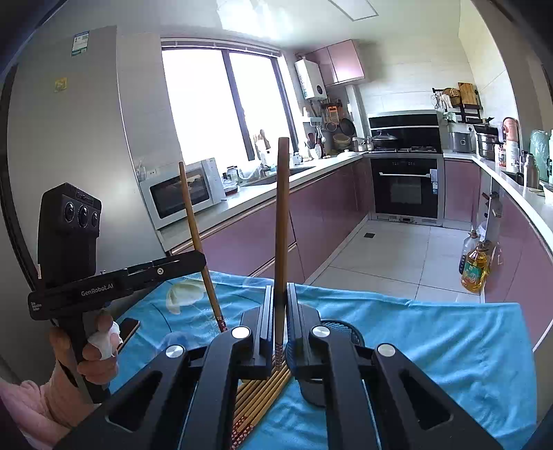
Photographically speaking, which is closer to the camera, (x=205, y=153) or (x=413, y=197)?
(x=205, y=153)

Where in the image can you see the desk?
(449, 349)

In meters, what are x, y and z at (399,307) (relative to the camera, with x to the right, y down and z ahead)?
(0.222, 0.123, 0.328)

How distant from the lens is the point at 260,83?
1818 mm

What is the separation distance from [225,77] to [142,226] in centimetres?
170.9

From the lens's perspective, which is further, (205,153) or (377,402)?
(205,153)

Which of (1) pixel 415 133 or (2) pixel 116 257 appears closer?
(2) pixel 116 257

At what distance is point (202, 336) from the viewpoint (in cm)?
38.4

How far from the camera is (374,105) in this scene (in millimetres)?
2092

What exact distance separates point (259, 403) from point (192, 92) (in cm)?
189.3

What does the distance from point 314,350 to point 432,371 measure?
0.915 ft

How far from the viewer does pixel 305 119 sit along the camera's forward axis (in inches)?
82.92

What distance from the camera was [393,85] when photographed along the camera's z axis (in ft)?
5.83

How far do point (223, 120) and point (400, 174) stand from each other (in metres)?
1.80

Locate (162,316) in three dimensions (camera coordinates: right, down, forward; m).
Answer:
(-0.297, 0.195, 0.463)

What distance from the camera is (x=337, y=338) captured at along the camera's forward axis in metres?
0.07

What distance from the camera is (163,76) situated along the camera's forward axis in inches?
39.80

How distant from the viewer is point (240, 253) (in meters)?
1.05
